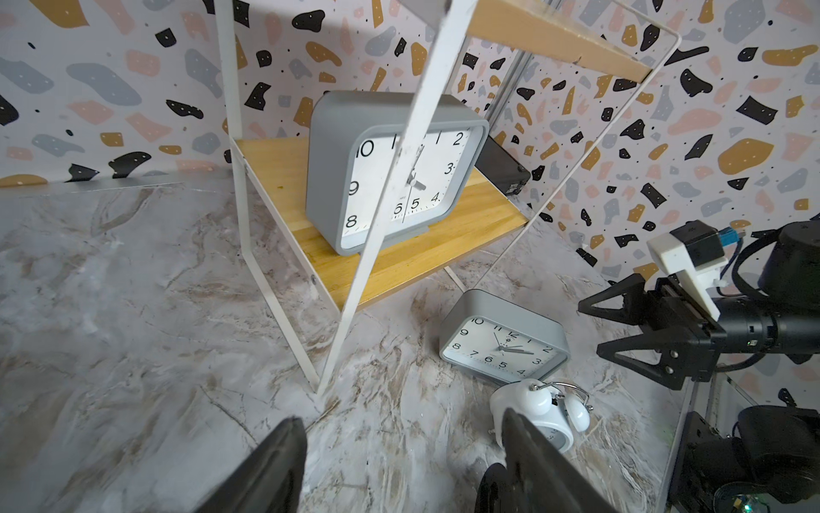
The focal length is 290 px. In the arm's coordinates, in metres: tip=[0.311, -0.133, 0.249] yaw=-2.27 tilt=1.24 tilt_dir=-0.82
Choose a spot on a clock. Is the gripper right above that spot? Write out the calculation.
Clock: pixel (499, 340)
Where the gripper would land: (318, 509)
Error right in the picture ≈ 0.182 m
Error up in the picture ≈ 0.155 m
Picture right, in the arm's axes = (cos(yaw), sin(yaw)) = (cos(-2.27), sin(-2.27)) = (-0.644, -0.765)
Picture up, in the arm's axes = (-sin(yaw), cos(yaw)) = (0.765, -0.644)
Move = error right * picture right + error up * picture up = 0.182 * (-0.644, -0.765) + 0.155 * (0.765, -0.644) = (0.001, -0.239) m
Goal = tip + move = (0.311, -0.133) + (0.001, -0.239) = (0.312, -0.372) m
Length of the move = sqrt(0.001^2 + (-0.239)^2) = 0.239 m
Lined up (within 0.02 m)? 0.239 >= 0.02, so no
